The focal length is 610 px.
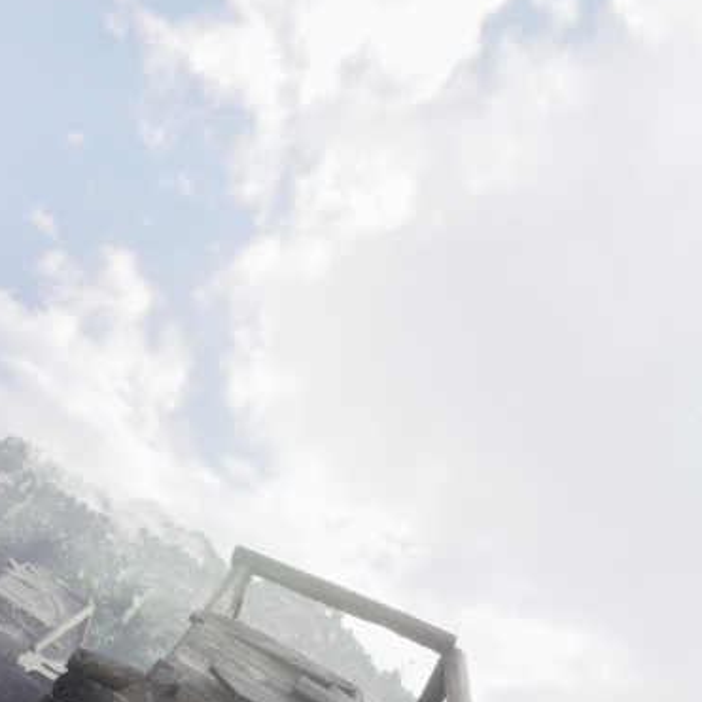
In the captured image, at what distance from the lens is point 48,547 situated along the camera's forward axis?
47.6 meters

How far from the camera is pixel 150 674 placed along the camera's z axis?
894 centimetres

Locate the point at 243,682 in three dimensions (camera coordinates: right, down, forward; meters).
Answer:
(-1.60, 4.69, 9.25)

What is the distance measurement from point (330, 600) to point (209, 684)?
482cm

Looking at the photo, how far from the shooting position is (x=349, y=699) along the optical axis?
34.0 ft

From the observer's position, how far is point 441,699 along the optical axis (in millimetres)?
13676

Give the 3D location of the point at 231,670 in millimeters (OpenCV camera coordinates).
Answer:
(-1778, 4579, 9327)

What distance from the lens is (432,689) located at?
44.8 feet

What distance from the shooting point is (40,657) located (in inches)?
1088

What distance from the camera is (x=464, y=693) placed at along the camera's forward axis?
38.5 feet

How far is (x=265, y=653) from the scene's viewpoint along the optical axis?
1063 cm

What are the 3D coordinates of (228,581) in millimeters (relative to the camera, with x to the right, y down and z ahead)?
(-2550, 4586, 12788)

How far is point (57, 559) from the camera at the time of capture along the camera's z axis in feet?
156
